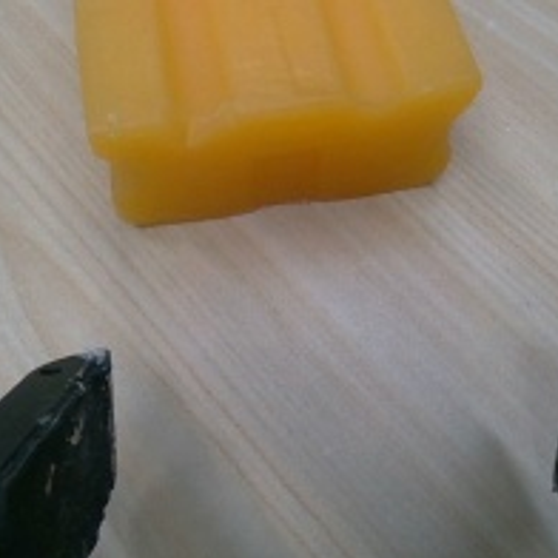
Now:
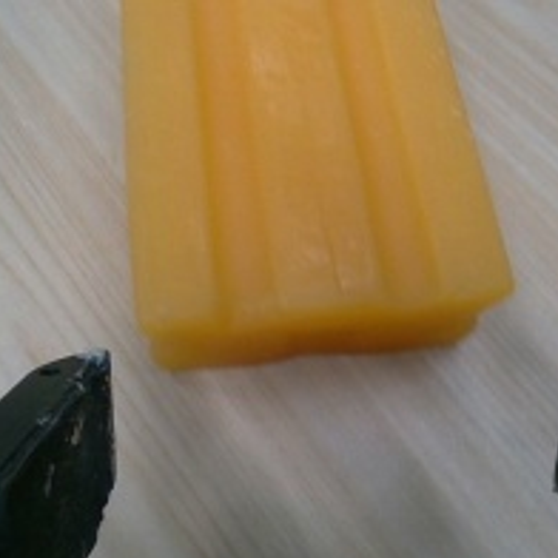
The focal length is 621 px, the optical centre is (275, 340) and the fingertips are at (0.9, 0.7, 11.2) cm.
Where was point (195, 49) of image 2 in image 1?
out of view
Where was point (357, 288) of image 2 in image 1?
[315, 85]
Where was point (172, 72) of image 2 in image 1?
out of view
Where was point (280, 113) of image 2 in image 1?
out of view
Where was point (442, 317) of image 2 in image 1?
[411, 125]
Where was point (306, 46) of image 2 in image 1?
out of view
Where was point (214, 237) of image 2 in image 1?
[163, 27]
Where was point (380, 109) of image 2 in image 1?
out of view
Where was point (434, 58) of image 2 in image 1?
out of view
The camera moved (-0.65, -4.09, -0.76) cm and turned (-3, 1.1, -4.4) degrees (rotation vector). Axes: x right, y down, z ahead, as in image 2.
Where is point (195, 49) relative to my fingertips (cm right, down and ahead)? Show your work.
In image 1: out of view, so can't triangulate
Estimated depth ≈ 13.6 cm
Right of the camera = (x - centre x) × depth / focal length = (195 - 275) × 13.6 / 621 = -1.8 cm
Down from the camera = (y - centre y) × depth / focal length = (49 - 340) × 13.6 / 621 = -6.4 cm
Offset = (right, down, depth) - fingertips = (-1.8, -6.4, 13.6) - (0.9, 0.7, 11.2) = (-2.7, -7.1, 2.4) cm
Between the fingers? no
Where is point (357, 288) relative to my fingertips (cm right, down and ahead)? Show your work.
In image 1: (315, 85)
Lens distortion: small
With the camera's turn undone = (315, 85) rotated by (3, -1.1, 4.4) degrees = (325, 50)
Disparity in y = 50 - 288 = -238 px
Pixels from centre = 50 - 340 = -290 px
Depth = (focal length × move down - pixels from centre × move ahead) / disparity = (621 × (-4.09) - (-290) × (-0.76)) / (-238) = (-2539.89 - 220.4) / (-238) = -2760.29 / (-238) = 11.6 cm
Right of the camera = (x - centre x) × depth / focal length = (357 - 275) × 11.6 / 621 = 1.5 cm
Down from the camera = (y - centre y) × depth / focal length = (288 - 340) × 11.6 / 621 = -1.0 cm
Offset = (right, down, depth) - fingertips = (1.5, -1.0, 11.6) - (0.9, 0.7, 11.2) = (0.6, -1.7, 0.4) cm
Between the fingers? maybe
